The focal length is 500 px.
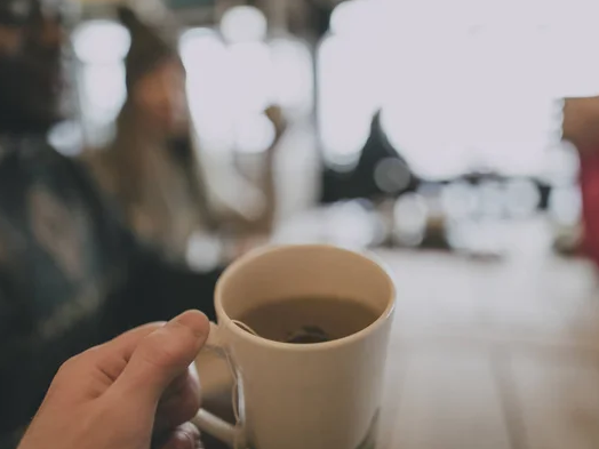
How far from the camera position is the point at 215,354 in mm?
289

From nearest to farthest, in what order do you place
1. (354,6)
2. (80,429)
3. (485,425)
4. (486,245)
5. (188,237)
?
(80,429) < (485,425) < (486,245) < (188,237) < (354,6)

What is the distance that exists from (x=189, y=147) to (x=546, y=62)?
1139 mm

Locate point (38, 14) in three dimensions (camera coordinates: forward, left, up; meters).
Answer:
(0.72, 0.38, 0.30)

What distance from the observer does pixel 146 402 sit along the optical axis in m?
0.25

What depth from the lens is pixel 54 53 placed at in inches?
30.3

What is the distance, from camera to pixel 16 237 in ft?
2.25

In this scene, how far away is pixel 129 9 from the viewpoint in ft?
4.54

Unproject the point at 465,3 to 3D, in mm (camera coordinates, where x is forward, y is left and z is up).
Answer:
(1590, -536, 711)

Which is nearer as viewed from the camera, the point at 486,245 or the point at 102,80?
the point at 486,245

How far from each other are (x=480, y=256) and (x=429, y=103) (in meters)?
0.96

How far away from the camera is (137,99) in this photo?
1346 millimetres

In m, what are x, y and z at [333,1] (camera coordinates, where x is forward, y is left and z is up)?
(1.94, -0.13, 0.87)

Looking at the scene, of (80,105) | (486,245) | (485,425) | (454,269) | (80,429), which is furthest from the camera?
(80,105)

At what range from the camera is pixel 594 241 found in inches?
32.9

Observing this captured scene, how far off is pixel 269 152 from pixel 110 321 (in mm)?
1278

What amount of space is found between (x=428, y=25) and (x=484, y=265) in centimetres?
111

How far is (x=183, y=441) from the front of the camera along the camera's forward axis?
1.00 feet

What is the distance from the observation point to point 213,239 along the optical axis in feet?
5.06

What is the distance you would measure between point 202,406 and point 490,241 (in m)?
0.82

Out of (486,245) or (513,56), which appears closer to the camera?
(486,245)

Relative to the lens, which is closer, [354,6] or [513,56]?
[513,56]

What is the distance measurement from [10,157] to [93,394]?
630 millimetres
